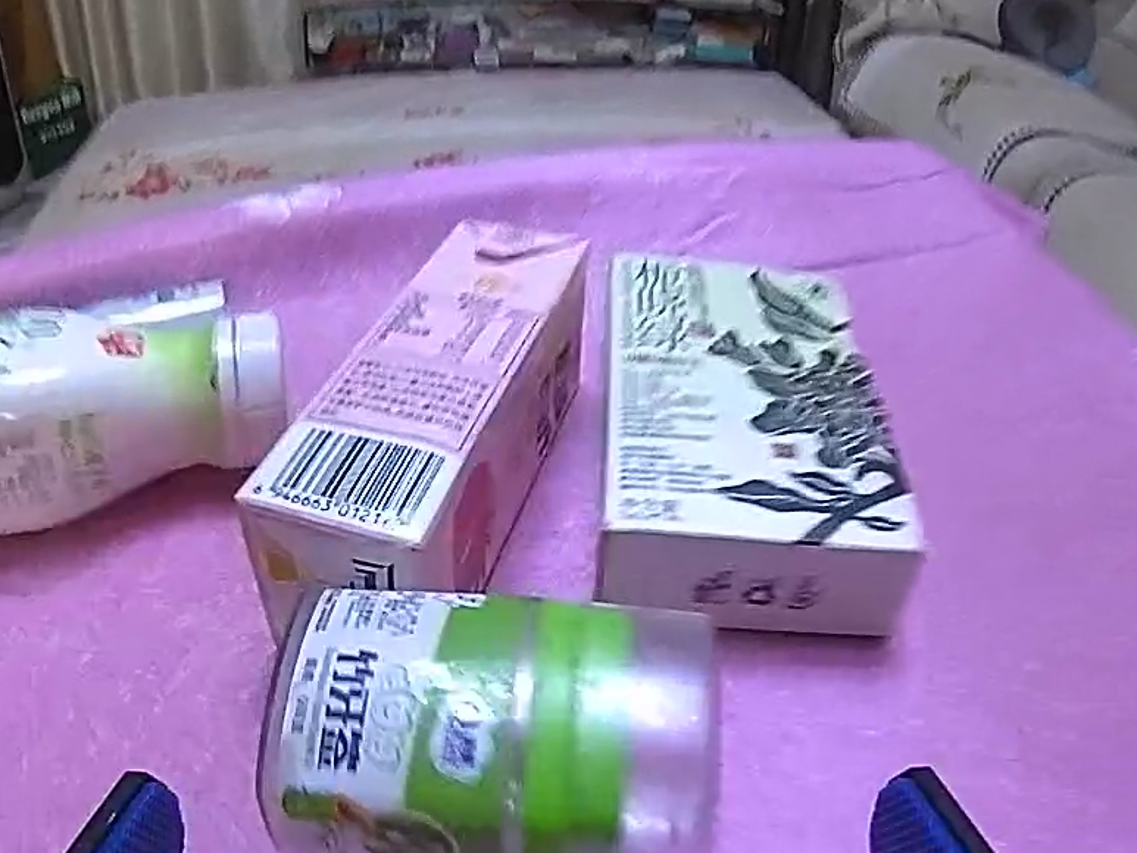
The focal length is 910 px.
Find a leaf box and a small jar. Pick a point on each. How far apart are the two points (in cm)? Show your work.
Leaf box: at (746, 444), depth ~ 19.9 cm
Small jar: at (489, 753), depth ~ 12.5 cm
Gap in the image plane ~ 7.6 cm
Depth gap = 19.9 - 12.5 = 7.4 cm
Straight-line distance = sqrt(gap in the image plane**2 + depth gap**2) = sqrt(7.6**2 + 7.4**2) = 10.6 cm
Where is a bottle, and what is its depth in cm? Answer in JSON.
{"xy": [11, 437], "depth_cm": 19.0}
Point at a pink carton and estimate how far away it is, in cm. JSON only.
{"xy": [415, 444], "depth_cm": 16.9}
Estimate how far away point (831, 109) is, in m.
1.849
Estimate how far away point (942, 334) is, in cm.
28.4
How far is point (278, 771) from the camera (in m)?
0.128
